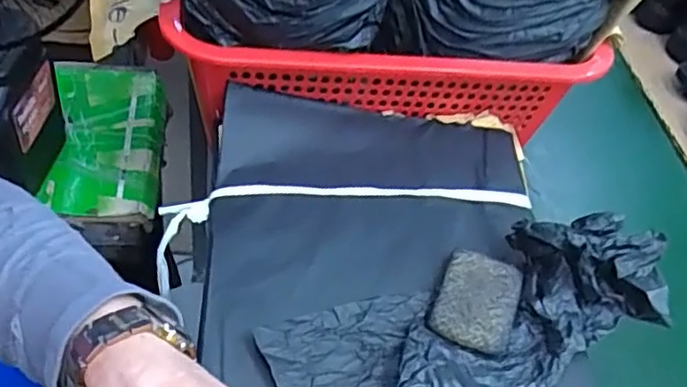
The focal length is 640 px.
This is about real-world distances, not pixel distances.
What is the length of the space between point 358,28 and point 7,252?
31.5 cm

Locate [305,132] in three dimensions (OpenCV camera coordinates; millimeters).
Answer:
(-30, -48, 515)

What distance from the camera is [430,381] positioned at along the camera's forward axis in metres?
0.37

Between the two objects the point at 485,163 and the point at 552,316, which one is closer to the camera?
the point at 552,316

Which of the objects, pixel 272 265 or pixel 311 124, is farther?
pixel 311 124

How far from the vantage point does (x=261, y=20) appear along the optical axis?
461mm

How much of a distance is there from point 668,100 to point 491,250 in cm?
53.3

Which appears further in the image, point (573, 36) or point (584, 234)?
point (573, 36)

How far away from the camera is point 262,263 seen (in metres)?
0.43

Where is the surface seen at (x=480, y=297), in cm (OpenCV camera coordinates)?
(9.0, 6.8, 42.3)

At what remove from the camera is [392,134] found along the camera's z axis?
21.03 inches

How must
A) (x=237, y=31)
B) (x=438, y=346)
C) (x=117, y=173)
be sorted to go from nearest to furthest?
1. (x=438, y=346)
2. (x=237, y=31)
3. (x=117, y=173)

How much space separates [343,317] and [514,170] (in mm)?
220

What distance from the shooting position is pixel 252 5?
457 millimetres

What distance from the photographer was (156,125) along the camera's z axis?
0.77 m

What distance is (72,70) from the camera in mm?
812

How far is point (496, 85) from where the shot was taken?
0.54 meters

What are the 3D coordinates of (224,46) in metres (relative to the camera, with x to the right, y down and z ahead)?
(-0.090, -0.111, 0.488)

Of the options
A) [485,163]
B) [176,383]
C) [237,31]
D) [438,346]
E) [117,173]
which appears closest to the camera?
[176,383]

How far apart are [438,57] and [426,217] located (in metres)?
0.13

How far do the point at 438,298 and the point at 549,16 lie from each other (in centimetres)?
23.6

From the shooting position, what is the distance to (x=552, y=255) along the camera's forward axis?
42.8cm

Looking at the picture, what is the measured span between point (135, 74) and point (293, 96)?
15.23 inches
